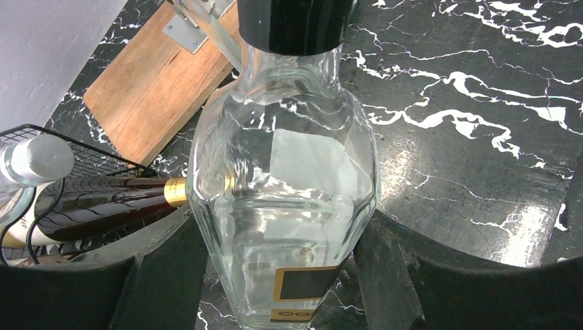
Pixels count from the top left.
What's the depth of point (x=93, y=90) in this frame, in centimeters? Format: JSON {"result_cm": 48.5}
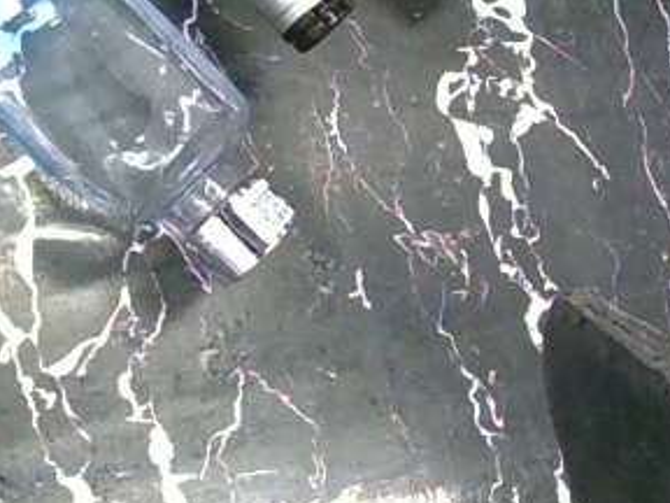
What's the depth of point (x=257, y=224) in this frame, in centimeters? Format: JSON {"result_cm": 31.9}
